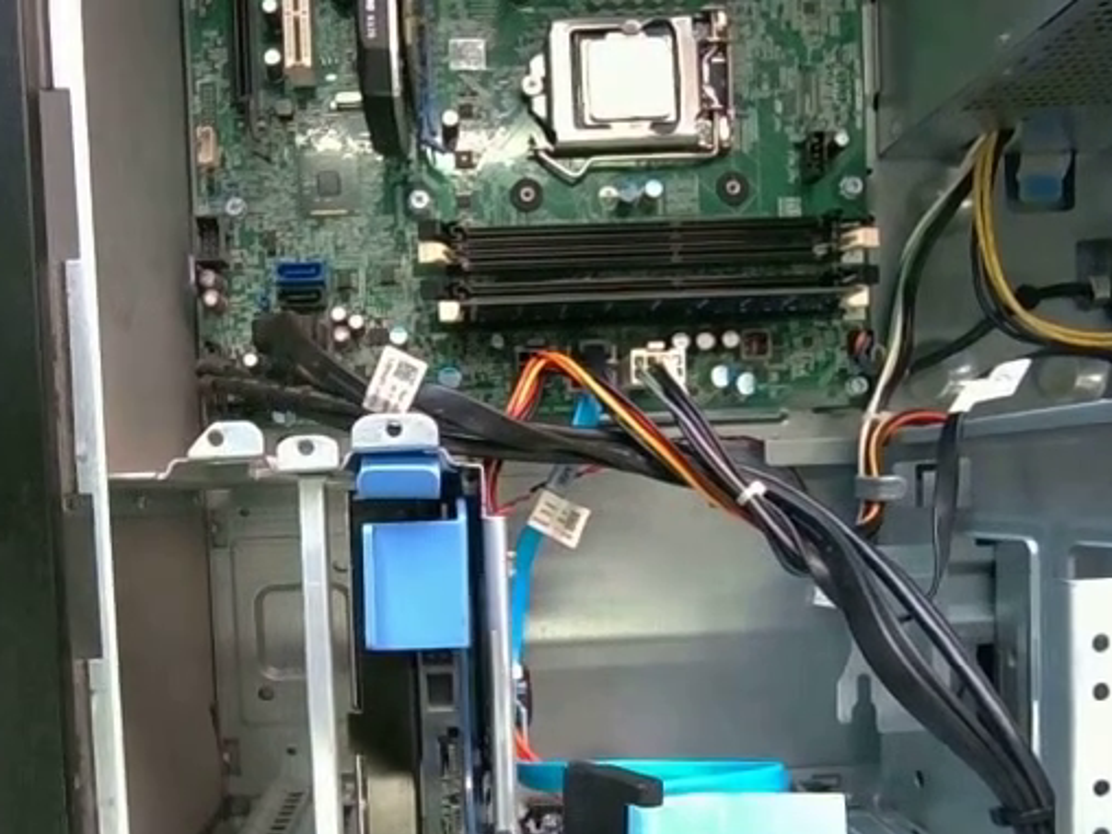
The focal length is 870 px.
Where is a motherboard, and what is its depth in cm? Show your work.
Location: (471, 184)
Endpoints: (195, 206), (867, 206)
Apparent size = 867 - 195 = 672 px
Physical size ≈ 24.5 cm
Depth = focal length · physical size / apparent size = 870 · 24.5 / 672 = 31.7 cm
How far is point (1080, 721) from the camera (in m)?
0.176
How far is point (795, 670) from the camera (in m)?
0.340
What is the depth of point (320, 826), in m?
0.183
